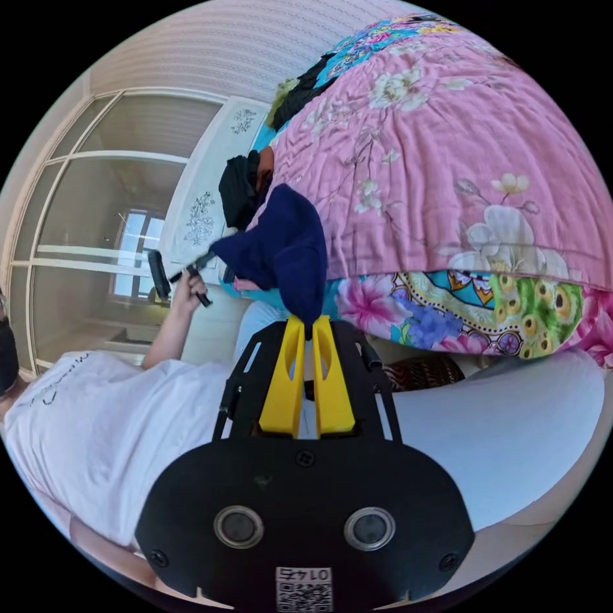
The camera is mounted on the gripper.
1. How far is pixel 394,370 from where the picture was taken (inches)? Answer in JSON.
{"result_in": 12.5}
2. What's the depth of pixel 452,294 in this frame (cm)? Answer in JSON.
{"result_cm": 16.3}
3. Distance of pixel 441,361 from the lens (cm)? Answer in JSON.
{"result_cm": 42.9}
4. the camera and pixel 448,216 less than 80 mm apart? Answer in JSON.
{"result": false}
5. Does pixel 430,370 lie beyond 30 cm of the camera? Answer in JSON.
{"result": true}
